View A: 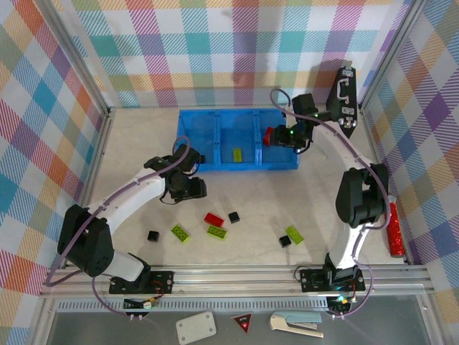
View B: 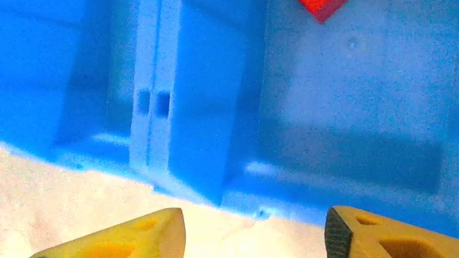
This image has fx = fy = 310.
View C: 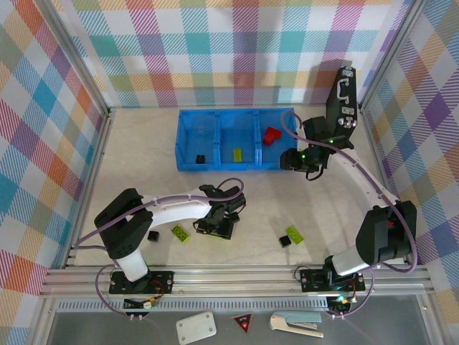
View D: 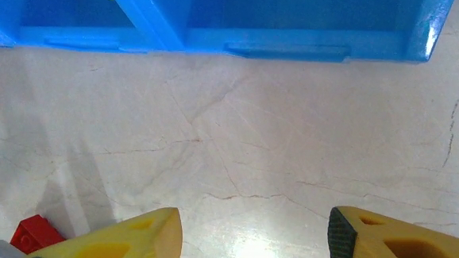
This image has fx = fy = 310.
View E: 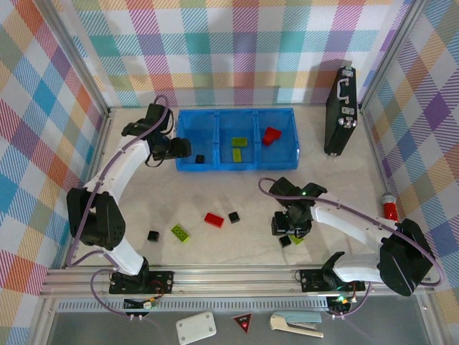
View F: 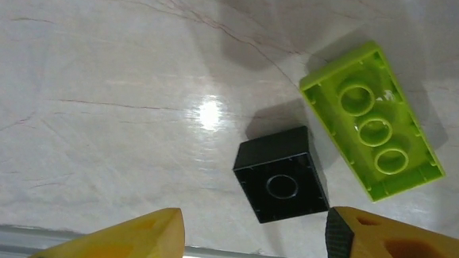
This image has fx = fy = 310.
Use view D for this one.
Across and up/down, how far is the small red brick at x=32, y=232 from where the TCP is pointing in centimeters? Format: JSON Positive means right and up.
{"right_cm": -21.5, "up_cm": -17.1}

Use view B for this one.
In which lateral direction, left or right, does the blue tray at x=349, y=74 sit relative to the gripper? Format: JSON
{"value": "right"}

